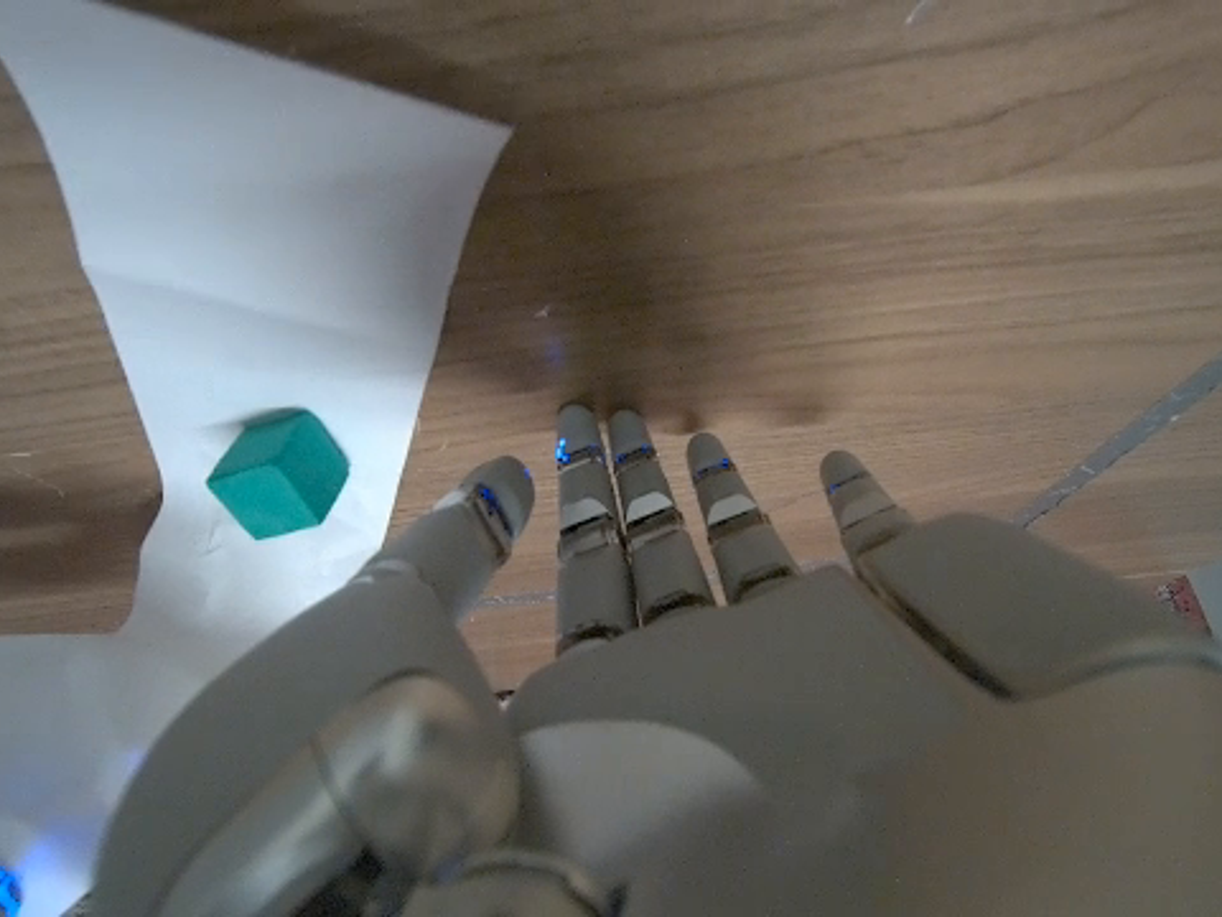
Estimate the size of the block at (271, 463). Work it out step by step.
True span: about 3.5 cm
Endpoints: (239, 432), (326, 518)
Span in pixels = sqrt((326 - 239)^2 + (518 - 432)^2) = 122 px
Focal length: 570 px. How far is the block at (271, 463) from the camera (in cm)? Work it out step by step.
Distance from the camera = focal length * true span / span in pixels = 570 * 3.5 / 122 = 16.4 cm
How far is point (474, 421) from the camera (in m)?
0.188
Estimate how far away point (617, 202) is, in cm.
13.0
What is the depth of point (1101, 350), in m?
0.196
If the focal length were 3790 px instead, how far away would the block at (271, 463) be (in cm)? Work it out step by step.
Distance from the camera = focal length * true span / span in pixels = 3790 * 3.5 / 122 = 108.7 cm
